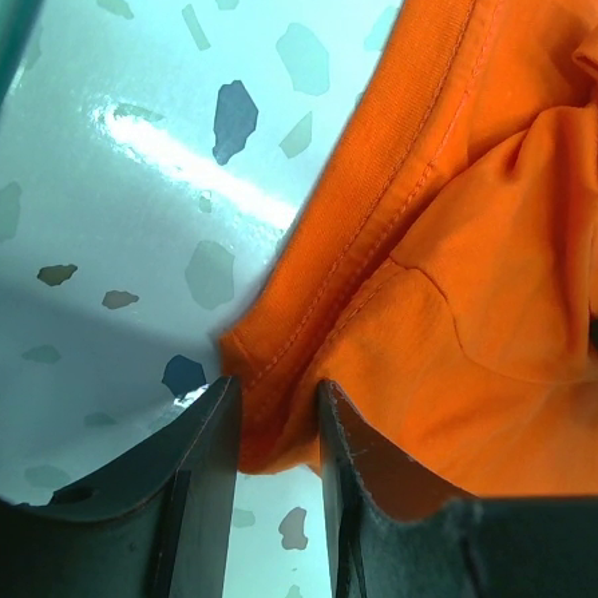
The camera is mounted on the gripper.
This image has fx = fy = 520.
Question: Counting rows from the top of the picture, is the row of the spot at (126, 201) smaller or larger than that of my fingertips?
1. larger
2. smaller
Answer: 2

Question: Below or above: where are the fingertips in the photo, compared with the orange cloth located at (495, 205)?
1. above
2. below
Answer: 2

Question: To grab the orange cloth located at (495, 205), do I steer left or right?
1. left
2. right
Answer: 2

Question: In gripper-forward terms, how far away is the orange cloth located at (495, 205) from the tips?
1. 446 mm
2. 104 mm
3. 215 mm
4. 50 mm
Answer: 4

